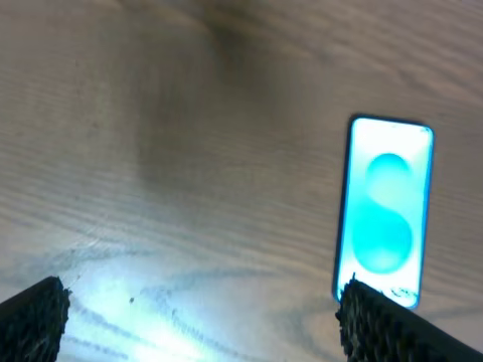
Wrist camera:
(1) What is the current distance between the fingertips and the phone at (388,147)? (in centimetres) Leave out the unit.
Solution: 24.5
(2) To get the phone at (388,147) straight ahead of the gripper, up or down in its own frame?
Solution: down
